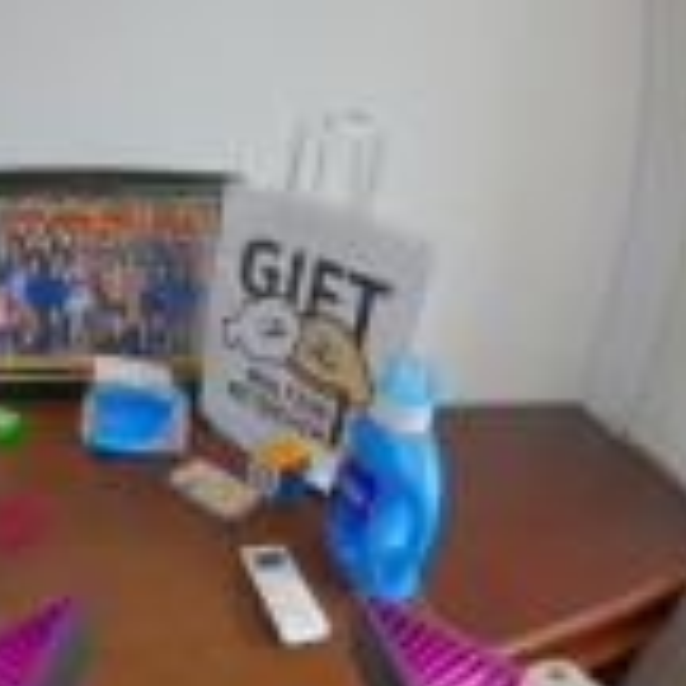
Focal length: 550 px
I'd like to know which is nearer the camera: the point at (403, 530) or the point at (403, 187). The point at (403, 530).
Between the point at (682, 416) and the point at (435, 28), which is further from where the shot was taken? The point at (682, 416).
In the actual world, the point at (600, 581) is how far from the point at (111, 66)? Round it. Around 1.05 meters.
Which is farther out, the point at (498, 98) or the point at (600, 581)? The point at (498, 98).
